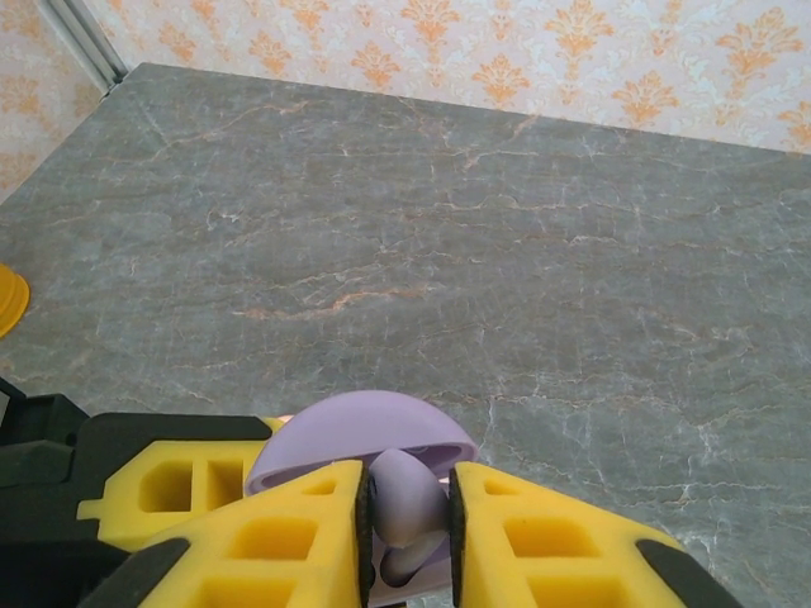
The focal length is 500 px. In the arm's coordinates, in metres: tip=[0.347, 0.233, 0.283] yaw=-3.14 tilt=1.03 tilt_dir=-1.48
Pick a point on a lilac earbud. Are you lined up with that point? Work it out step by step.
Lilac earbud: at (408, 488)
Spot straight below the gripper: (412, 486)
Gap right in the image ≈ 0.000 m
Gap up in the image ≈ -0.001 m
Image right, in the arm's axes = (cos(yaw), sin(yaw)) = (cos(-3.14), sin(-3.14)) = (-1.000, -0.002)
Image up, in the arm's axes = (-sin(yaw), cos(yaw)) = (0.002, -1.000)
Move = gap right × image right + gap up × image up = 0.000 × (-1.000, -0.002) + (-0.001) × (0.002, -1.000) = (0.000, 0.001) m
Goal = tip + move = (0.347, 0.233) + (0.000, 0.001) = (0.347, 0.234) m
Length of the move = √(0.000² + 0.001²) = 0.001 m
Lined up (within 0.02 m)? 0.001 < 0.02, so yes
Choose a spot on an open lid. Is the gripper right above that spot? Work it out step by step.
Open lid: at (361, 437)
Spot straight below the gripper: (412, 486)
Gap right in the image ≈ -0.010 m
Gap up in the image ≈ 0.009 m
Image right, in the arm's axes = (cos(yaw), sin(yaw)) = (cos(-3.14), sin(-3.14)) = (-1.000, -0.002)
Image up, in the arm's axes = (-sin(yaw), cos(yaw)) = (0.002, -1.000)
Move = gap right × image right + gap up × image up = -0.010 × (-1.000, -0.002) + 0.009 × (0.002, -1.000) = (0.010, -0.009) m
Goal = tip + move = (0.347, 0.233) + (0.010, -0.009) = (0.357, 0.224) m
Length of the move = √(0.010² + (-0.009)²) = 0.013 m
Lined up (within 0.02 m)? 0.013 < 0.02, so yes
